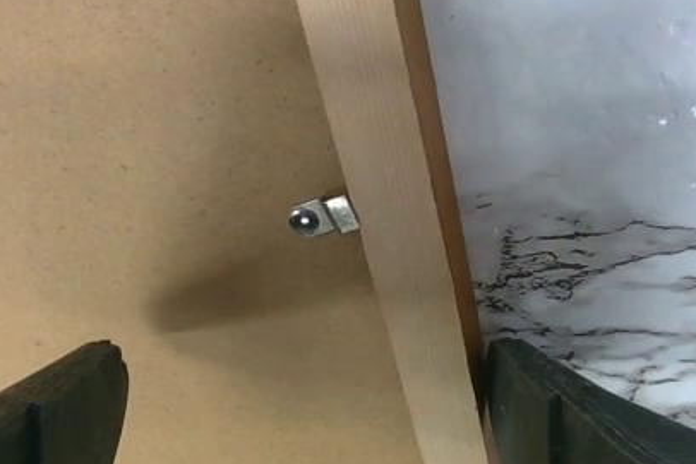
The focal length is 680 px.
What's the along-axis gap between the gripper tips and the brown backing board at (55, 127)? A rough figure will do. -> Approx. 4 cm.
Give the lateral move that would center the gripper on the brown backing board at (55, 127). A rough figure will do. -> Left 5 cm.
